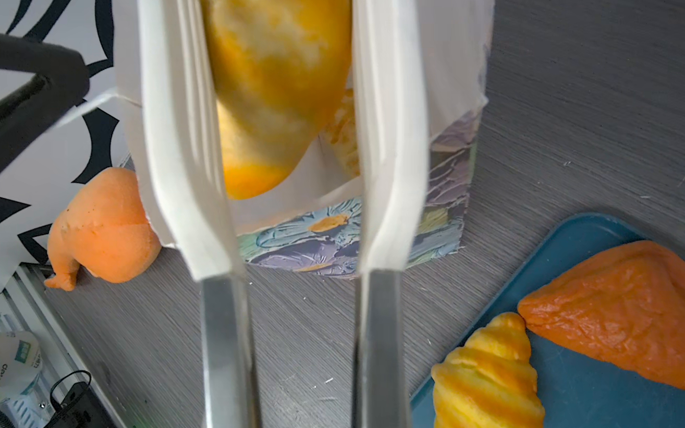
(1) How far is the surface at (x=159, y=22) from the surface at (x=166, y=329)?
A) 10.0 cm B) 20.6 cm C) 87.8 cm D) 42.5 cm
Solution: D)
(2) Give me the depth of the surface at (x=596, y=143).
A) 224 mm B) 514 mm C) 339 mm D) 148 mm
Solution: C)
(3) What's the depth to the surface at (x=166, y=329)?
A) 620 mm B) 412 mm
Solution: B)
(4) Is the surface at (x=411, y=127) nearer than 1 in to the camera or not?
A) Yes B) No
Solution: B)
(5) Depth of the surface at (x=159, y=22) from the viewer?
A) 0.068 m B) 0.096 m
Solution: A)
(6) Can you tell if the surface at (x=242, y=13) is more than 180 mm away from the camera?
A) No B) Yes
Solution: A)
